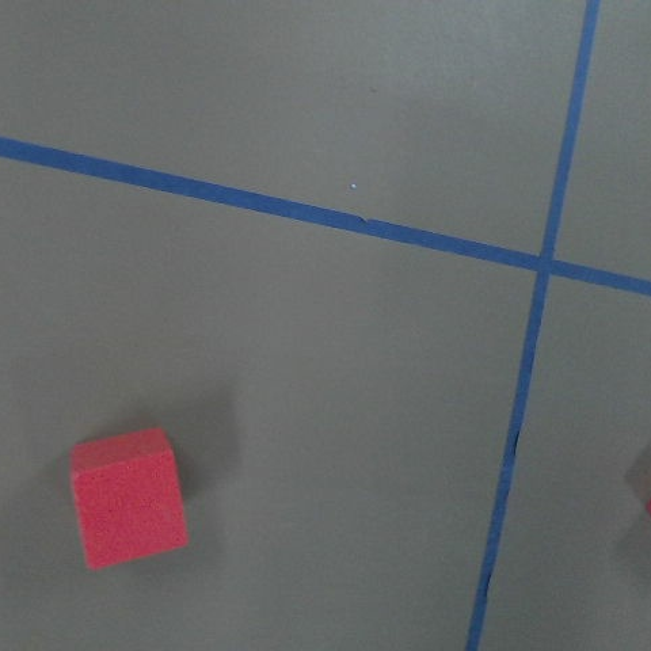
Q: teleop here, will the block seen at (122,475) fit between the pads at 10 cm open? Answer yes or no.
A: Yes.
Q: For this image, determine the depth of the block seen at (122,475). (in cm) A rough figure will do.
A: 30
